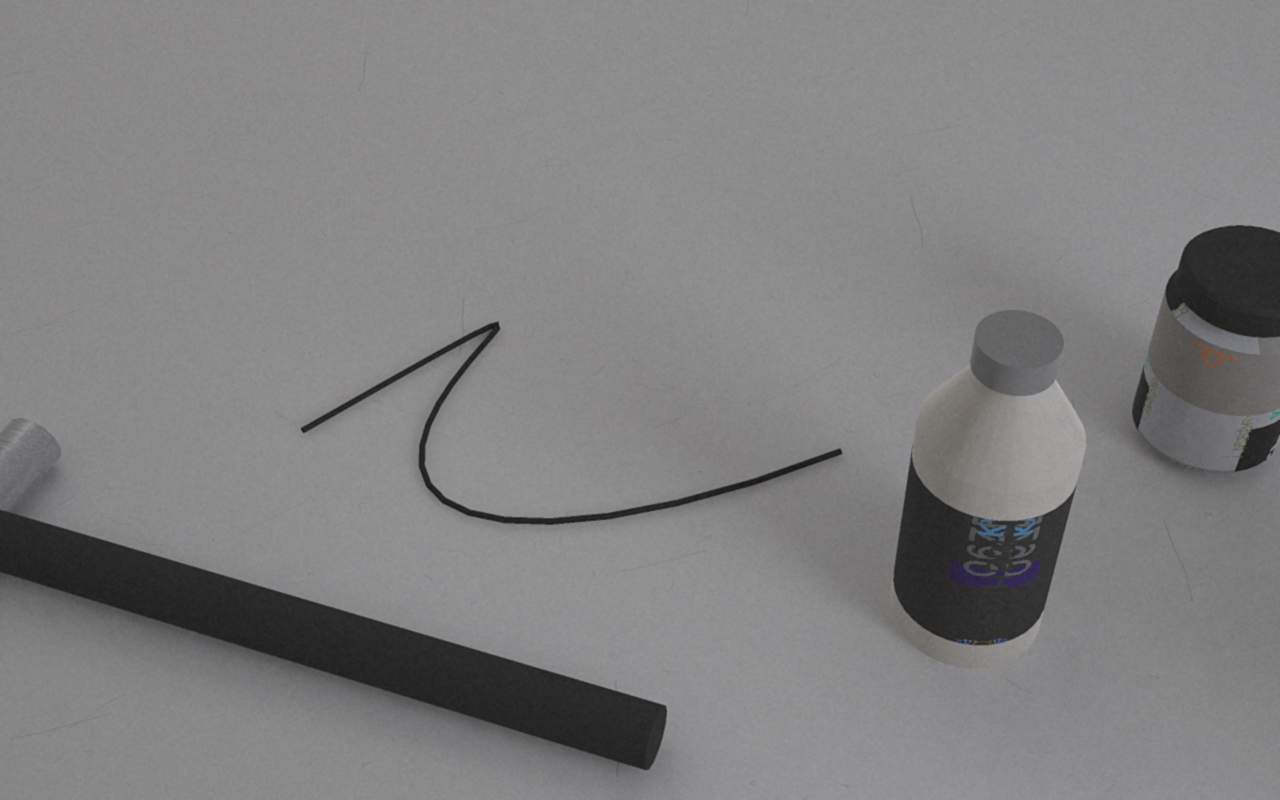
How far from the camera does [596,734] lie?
1.857 feet

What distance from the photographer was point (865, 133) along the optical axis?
87.3 cm

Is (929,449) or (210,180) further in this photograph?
(210,180)

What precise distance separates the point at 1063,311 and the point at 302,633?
40.0cm

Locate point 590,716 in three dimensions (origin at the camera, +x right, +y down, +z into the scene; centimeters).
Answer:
(-1.8, 11.7, 56.7)

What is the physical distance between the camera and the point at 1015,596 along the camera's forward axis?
22.78 inches

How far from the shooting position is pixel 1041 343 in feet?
1.72

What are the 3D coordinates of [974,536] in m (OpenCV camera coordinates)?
(0.121, 0.049, 0.556)

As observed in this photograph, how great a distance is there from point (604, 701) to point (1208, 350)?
286mm

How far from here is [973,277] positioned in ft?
2.56

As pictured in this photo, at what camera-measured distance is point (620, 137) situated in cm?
87.5

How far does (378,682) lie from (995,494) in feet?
0.80

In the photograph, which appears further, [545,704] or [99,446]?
[99,446]

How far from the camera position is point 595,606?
24.96 inches

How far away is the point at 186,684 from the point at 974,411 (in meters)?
0.32

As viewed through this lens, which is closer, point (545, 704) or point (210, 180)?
point (545, 704)

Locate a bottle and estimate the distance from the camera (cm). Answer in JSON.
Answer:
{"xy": [988, 497], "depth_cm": 54.0}

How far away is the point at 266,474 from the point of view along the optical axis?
692 mm
